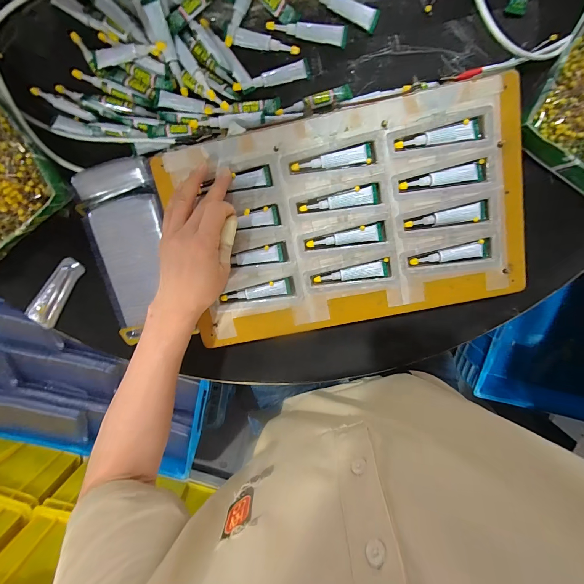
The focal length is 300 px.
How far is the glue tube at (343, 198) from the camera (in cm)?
32.7
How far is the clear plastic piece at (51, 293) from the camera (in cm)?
39.7
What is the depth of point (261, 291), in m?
0.35
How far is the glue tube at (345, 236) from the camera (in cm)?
33.6
